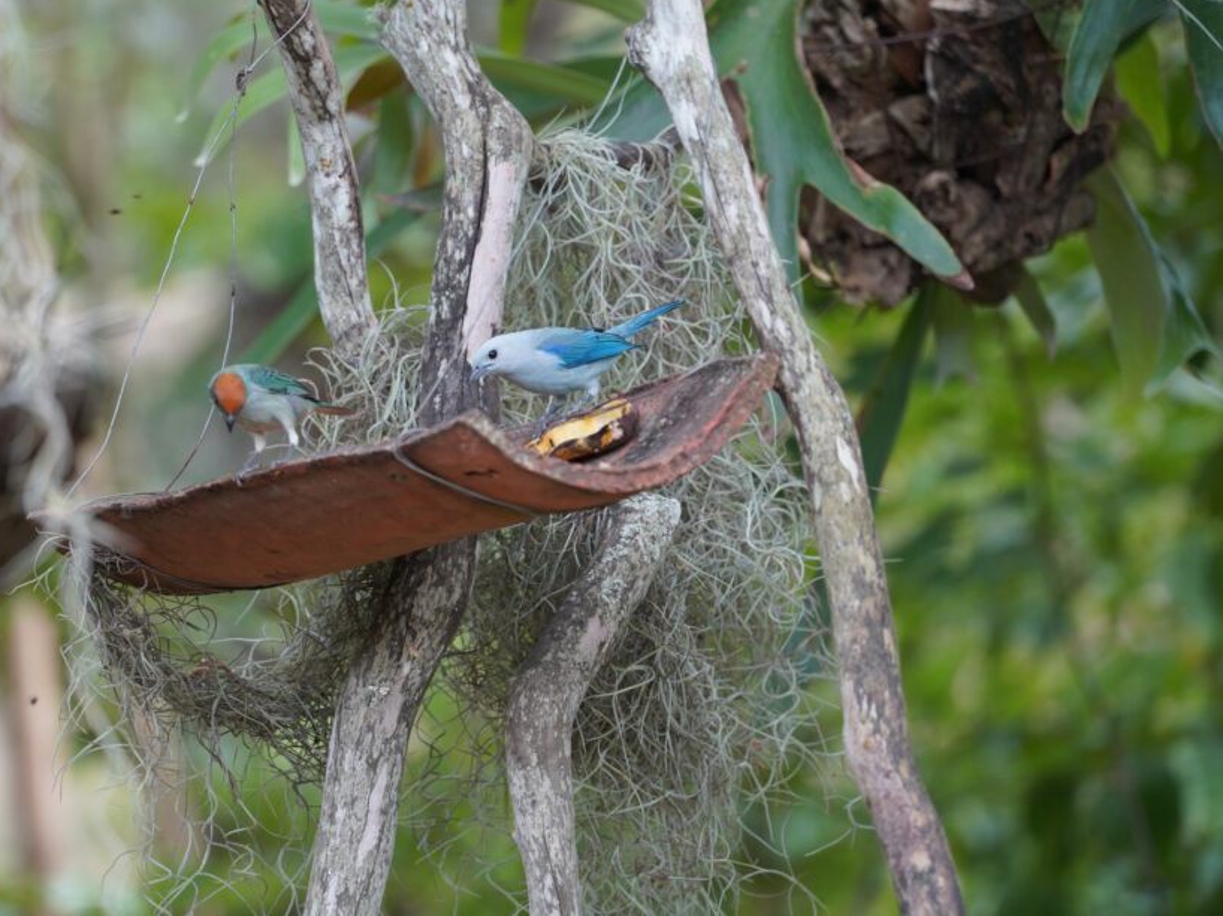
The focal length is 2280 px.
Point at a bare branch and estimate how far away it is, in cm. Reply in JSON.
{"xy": [314, 130], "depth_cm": 158.6}
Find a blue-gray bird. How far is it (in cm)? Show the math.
Position in the image: (561, 354)
Edges: (470, 377), (682, 304)
Size in pixels = √((682 − 470)² + (377 − 304)²) = 224 px
Actual size ≈ 14.9 cm
Distance from the camera = focal length × actual size / size in pixels = 2280 × 14.9 / 224 = 151.7 cm
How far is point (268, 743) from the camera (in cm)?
162.3
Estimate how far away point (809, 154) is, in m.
1.816
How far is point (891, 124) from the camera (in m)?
1.954
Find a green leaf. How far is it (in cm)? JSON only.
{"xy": [800, 109], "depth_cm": 183.4}
